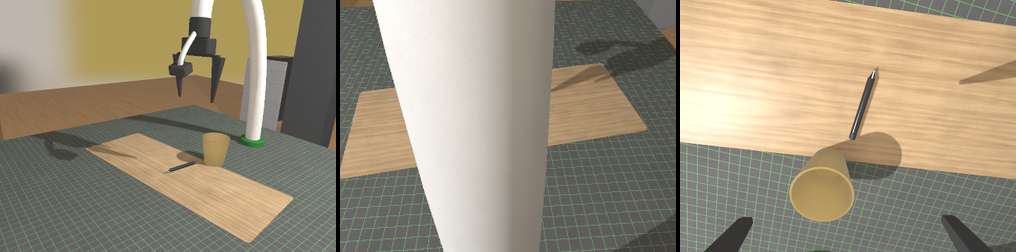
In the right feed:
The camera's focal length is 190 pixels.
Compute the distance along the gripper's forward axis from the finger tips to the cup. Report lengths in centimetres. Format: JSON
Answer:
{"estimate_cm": 18.6}
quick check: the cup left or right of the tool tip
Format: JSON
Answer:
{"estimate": "left"}
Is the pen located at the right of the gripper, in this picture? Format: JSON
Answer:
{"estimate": true}
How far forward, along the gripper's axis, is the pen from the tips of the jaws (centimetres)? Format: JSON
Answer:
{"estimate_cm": 20.2}
